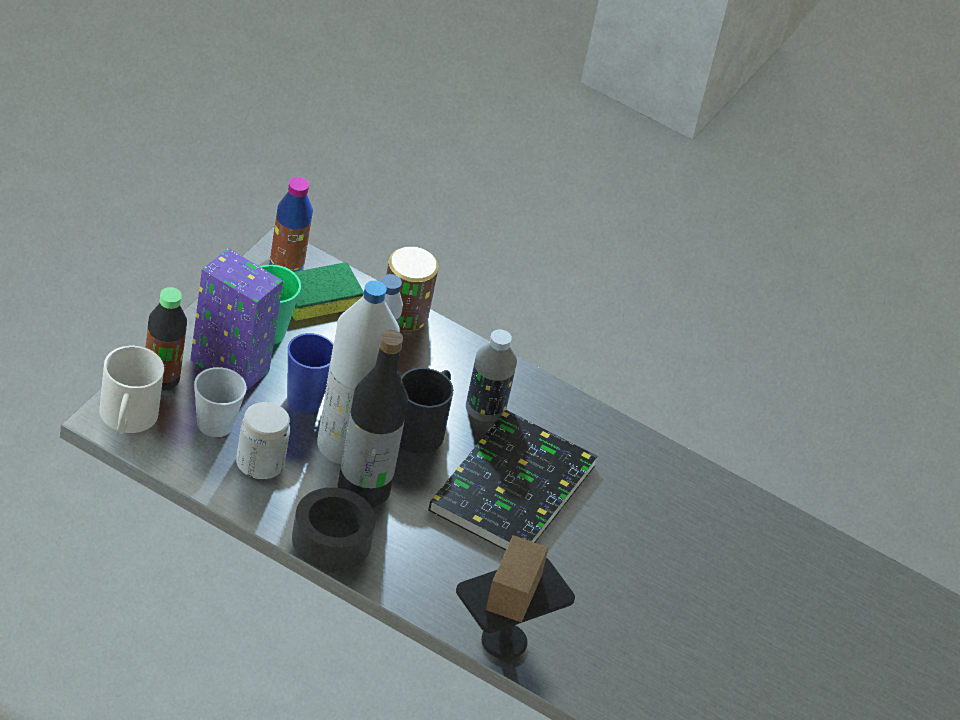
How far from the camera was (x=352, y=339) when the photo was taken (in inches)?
183.96

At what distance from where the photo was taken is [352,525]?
474.6 cm

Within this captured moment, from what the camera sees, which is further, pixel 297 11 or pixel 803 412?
pixel 297 11

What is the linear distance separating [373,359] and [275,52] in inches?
90.16

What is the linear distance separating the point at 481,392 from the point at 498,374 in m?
0.047

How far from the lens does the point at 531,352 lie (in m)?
6.369

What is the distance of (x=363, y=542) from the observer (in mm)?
4674

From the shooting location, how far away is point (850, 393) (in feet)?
21.067

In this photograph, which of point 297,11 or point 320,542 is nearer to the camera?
point 320,542

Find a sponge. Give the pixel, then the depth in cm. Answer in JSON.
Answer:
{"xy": [326, 291], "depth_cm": 503.5}

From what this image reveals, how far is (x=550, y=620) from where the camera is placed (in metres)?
4.685

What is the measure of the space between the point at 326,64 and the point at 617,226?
2.313 ft

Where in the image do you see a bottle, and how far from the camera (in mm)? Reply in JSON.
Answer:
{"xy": [168, 335], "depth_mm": 4807}

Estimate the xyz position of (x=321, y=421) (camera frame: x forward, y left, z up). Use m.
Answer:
(4.822, 0.225, -0.087)

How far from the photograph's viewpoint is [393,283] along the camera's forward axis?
16.086 ft

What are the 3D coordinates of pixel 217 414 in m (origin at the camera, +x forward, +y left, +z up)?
(4.791, 0.371, -0.077)

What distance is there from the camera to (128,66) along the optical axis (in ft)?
22.226

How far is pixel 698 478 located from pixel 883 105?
7.544 feet

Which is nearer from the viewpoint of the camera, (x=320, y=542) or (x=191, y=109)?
(x=320, y=542)
